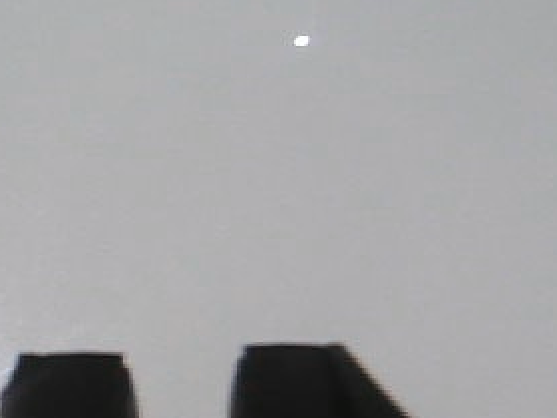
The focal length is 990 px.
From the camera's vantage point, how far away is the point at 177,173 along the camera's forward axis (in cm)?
46.9

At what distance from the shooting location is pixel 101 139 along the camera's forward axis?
48.3 cm

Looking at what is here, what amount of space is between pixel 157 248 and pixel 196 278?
0.024 meters

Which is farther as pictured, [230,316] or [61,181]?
[61,181]

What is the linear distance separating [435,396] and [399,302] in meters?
0.045

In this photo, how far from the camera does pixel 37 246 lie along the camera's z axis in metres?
0.432

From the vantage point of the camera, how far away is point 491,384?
0.396 metres

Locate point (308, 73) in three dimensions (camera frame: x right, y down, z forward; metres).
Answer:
(0.016, -0.072, 0.525)

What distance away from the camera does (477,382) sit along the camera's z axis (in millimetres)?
397

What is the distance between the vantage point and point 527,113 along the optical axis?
508 millimetres

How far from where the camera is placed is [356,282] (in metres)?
0.428

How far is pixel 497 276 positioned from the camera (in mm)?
434

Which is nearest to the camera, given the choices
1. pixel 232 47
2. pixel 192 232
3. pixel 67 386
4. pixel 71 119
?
pixel 67 386

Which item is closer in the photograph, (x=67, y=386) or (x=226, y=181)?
(x=67, y=386)

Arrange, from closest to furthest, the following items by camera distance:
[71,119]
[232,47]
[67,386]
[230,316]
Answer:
[67,386]
[230,316]
[71,119]
[232,47]

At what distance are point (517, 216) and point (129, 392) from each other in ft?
1.246

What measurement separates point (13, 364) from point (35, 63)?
0.664 feet

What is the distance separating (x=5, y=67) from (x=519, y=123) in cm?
26.7

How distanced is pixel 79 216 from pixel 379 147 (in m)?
0.148

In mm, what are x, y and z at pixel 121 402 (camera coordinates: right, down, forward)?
(-15, 19, 98)

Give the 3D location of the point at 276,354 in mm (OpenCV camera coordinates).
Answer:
(0, 17, 119)

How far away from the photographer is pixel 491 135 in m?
0.495
